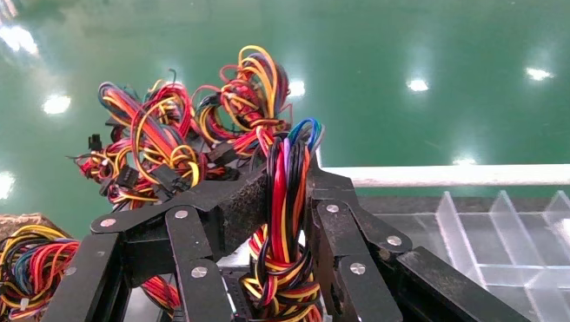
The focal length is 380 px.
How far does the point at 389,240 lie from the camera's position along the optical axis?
104mm

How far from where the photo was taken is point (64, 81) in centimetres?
227.0

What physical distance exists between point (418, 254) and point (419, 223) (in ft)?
1.474

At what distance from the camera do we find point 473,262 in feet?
1.390

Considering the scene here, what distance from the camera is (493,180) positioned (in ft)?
1.622

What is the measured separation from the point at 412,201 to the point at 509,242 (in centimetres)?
12.5

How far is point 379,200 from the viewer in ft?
1.802

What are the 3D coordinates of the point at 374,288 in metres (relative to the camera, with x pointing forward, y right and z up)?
(0.084, 0.020, -0.028)

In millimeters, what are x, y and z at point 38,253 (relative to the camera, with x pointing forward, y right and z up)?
(236, -158, -60)

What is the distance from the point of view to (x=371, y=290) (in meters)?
0.083

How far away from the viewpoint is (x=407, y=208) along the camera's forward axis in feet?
1.761

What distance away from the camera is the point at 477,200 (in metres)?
0.542

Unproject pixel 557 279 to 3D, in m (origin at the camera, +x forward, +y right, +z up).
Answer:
(0.445, 0.310, -0.136)

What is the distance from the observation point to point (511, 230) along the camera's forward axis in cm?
48.3
